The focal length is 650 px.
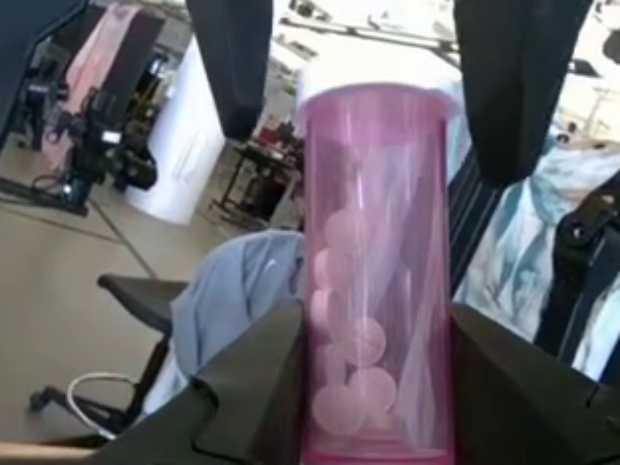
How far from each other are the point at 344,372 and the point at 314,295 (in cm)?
1.3

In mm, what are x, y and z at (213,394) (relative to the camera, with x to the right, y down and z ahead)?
(-11, 18, 72)

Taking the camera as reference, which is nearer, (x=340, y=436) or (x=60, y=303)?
(x=340, y=436)

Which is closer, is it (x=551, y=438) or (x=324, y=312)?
(x=551, y=438)

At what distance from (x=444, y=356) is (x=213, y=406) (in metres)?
0.040

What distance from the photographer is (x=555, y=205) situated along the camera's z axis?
2803 millimetres

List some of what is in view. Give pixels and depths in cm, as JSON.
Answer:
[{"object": "magenta medicine bottle", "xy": [376, 289], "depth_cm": 9.5}]

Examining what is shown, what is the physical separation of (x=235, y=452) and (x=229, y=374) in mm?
17

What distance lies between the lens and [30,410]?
2045 mm

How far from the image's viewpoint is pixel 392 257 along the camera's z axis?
9.6 cm

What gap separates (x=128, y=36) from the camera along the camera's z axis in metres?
4.054

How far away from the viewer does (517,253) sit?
279.5 cm

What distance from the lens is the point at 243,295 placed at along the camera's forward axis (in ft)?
6.194

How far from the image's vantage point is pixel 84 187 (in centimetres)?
153.6

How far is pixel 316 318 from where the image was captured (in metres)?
0.097

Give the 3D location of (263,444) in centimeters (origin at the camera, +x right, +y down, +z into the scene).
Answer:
(-0.4, 2.0, 6.3)

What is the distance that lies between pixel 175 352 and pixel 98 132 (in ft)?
2.372

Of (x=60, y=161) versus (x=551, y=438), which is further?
(x=60, y=161)
